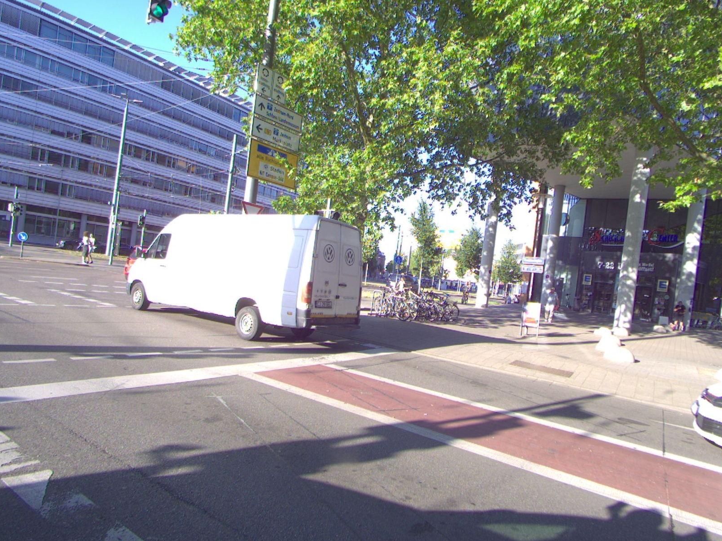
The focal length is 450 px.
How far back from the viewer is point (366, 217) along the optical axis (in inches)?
693

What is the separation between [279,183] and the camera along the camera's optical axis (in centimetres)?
1557

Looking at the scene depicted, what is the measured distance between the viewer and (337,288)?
8.93 metres

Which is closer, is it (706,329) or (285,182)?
(285,182)

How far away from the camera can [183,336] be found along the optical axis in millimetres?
8889

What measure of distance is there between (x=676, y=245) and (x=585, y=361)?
25141mm

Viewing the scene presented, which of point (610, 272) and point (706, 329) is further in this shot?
point (610, 272)

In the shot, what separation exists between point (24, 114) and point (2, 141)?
3673 mm

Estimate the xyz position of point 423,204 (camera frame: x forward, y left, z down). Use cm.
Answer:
(3865, -544, -550)

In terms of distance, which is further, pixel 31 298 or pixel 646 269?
pixel 646 269

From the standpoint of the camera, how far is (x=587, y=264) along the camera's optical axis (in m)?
34.2

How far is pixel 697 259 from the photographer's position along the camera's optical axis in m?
26.2

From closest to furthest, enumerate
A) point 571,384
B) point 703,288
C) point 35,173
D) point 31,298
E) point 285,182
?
point 571,384
point 31,298
point 285,182
point 703,288
point 35,173

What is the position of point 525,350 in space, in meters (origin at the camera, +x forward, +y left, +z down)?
(11.60, -4.40, 2.06)

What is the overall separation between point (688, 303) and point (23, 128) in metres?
64.8

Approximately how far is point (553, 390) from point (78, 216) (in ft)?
206

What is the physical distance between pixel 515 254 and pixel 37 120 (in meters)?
56.6

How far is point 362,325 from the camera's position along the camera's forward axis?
9688 millimetres

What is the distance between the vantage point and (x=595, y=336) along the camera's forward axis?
63.3 ft

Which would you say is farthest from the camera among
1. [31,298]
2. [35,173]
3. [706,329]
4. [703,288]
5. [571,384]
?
[35,173]

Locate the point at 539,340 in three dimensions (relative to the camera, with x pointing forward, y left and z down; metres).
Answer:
(15.81, -6.51, 2.45)

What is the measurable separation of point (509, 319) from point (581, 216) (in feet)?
67.4

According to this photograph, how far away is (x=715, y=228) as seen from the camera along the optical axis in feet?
105
